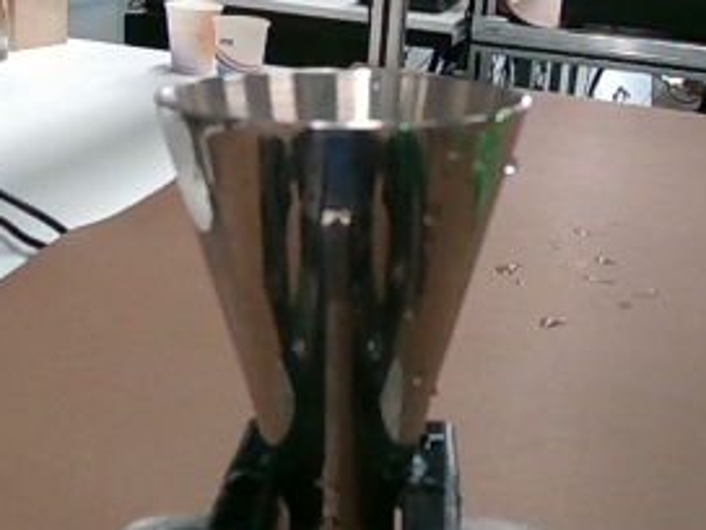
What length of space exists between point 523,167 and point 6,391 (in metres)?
0.576

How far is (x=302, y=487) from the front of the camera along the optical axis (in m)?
0.131

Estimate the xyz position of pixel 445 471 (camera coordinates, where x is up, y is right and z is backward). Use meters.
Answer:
(-0.029, 0.014, -0.149)

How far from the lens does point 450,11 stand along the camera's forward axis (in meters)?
2.022

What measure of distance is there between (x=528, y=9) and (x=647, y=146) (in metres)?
1.084

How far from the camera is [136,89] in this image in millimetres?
1203

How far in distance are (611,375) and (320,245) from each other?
51.1 cm

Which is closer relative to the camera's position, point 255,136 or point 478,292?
point 255,136

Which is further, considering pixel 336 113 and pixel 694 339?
pixel 694 339

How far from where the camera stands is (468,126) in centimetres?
10.6

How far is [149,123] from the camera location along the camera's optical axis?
1.071 metres

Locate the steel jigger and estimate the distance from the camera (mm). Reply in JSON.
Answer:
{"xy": [338, 253], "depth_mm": 109}

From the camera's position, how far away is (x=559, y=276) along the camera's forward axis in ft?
2.382

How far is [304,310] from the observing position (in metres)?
0.114

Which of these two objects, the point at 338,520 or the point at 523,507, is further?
the point at 523,507

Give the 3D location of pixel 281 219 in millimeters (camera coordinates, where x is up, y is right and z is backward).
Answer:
(5, -7, -108)

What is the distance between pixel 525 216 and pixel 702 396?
297 millimetres

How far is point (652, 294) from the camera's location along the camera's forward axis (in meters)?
0.706
